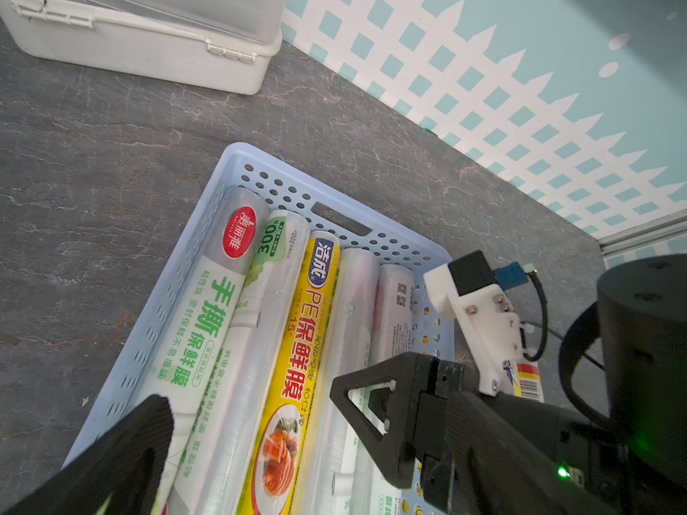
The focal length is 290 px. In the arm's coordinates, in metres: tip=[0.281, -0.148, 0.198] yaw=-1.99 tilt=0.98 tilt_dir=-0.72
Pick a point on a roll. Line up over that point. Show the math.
Roll: at (208, 485)
Where the gripper would land: (228, 404)
Gap right in the picture: about -0.008 m
Gap up in the picture: about -0.045 m
Picture right, in the arm's axes = (cos(yaw), sin(yaw)) = (cos(-1.99), sin(-1.99)) = (-0.407, -0.913)
Picture up, in the arm's axes = (-sin(yaw), cos(yaw)) = (0.913, -0.407)
Move = gap right * picture right + gap up * picture up = -0.008 * (-0.407, -0.913) + (-0.045) * (0.913, -0.407) = (-0.038, 0.026) m
Target = tip + move = (0.281, -0.148) + (-0.038, 0.026) = (0.243, -0.122) m
Length of the move = sqrt((-0.038)^2 + 0.026^2) = 0.046 m
Lined up to begin with (within 0.02 m)? 0.046 >= 0.02, so no
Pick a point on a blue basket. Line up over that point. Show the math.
Blue basket: at (248, 168)
Where the gripper would land: (228, 404)
Gap right in the picture: about -0.007 m, after correcting for the viewing angle (in raw pixels, the point is right of the landing spot)
Gap up in the picture: about 0.184 m
Picture right, in the arm's axes = (cos(yaw), sin(yaw)) = (cos(-1.99), sin(-1.99)) = (-0.407, -0.913)
Picture up, in the arm's axes = (-sin(yaw), cos(yaw)) = (0.913, -0.407)
Move = gap right * picture right + gap up * picture up = -0.007 * (-0.407, -0.913) + 0.184 * (0.913, -0.407) = (0.171, -0.068) m
Target = tip + move = (0.281, -0.148) + (0.171, -0.068) = (0.452, -0.216) m
Length of the move = sqrt(0.171^2 + (-0.068)^2) = 0.184 m
Lined up to begin with (within 0.02 m)? 0.184 >= 0.02, so no
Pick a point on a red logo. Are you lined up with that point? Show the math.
Red logo: at (239, 233)
Where the gripper would land: (228, 404)
Gap right in the picture: about -0.005 m, after correcting for the viewing angle (in raw pixels, the point is right of the landing spot)
Gap up in the picture: about 0.130 m
Picture right, in the arm's axes = (cos(yaw), sin(yaw)) = (cos(-1.99), sin(-1.99)) = (-0.407, -0.913)
Picture up, in the arm's axes = (-sin(yaw), cos(yaw)) = (0.913, -0.407)
Move = gap right * picture right + gap up * picture up = -0.005 * (-0.407, -0.913) + 0.130 * (0.913, -0.407) = (0.121, -0.048) m
Target = tip + move = (0.281, -0.148) + (0.121, -0.048) = (0.402, -0.196) m
Length of the move = sqrt(0.121^2 + (-0.048)^2) = 0.130 m
Lined up (within 0.02 m)? 0.130 >= 0.02, so no
